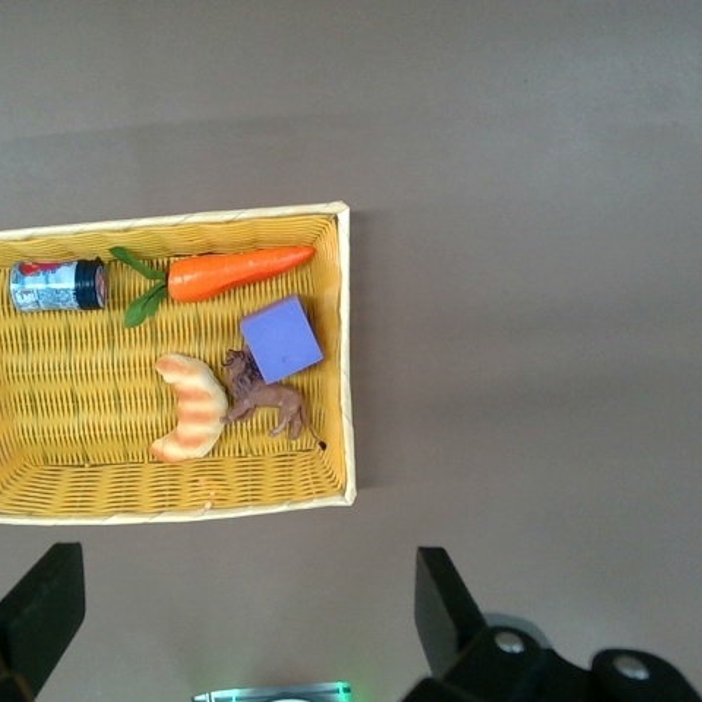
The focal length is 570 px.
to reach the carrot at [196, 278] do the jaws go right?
No.
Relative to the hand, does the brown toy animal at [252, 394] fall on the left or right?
Left.
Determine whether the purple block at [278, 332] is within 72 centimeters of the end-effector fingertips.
Yes.
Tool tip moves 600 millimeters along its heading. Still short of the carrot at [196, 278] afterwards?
No.
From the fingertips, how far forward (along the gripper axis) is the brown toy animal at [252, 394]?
39.8 centimeters.
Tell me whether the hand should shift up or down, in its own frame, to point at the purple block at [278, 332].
Up.
